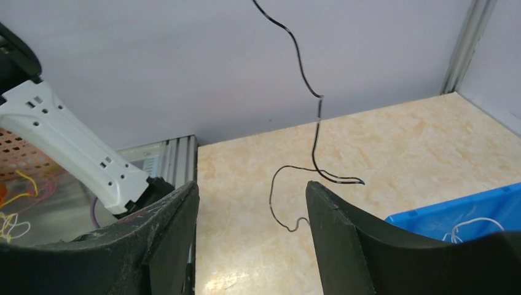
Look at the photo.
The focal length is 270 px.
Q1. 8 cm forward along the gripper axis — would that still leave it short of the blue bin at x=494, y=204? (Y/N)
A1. Y

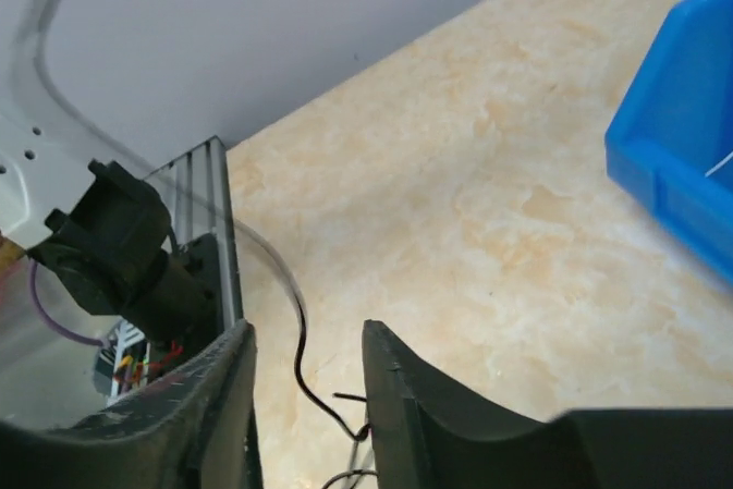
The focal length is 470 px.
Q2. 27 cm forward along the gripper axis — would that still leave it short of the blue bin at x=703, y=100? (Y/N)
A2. N

